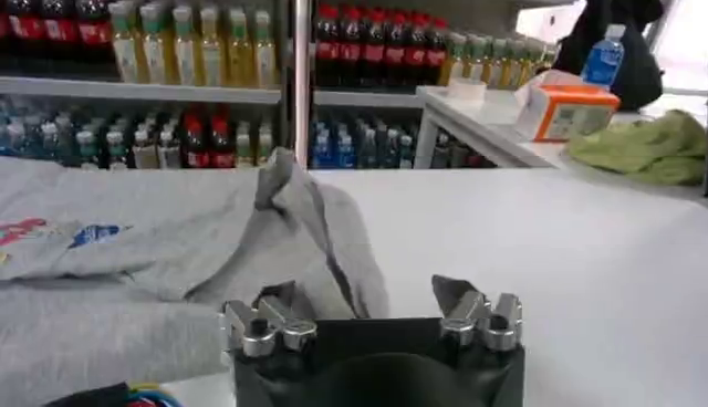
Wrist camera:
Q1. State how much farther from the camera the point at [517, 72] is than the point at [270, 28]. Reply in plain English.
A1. From the camera, the point at [517, 72] is more distant than the point at [270, 28] by 23.1 cm.

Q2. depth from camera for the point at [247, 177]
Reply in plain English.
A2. The point at [247, 177] lies at roughly 40.9 cm from the camera.

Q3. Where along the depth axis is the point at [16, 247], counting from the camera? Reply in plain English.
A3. The point at [16, 247] is at a depth of 26.8 cm.

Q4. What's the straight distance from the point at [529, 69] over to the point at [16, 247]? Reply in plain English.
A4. The 3D distance between the point at [529, 69] and the point at [16, 247] comes to 142.3 cm.

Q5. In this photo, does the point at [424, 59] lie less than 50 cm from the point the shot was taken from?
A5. no

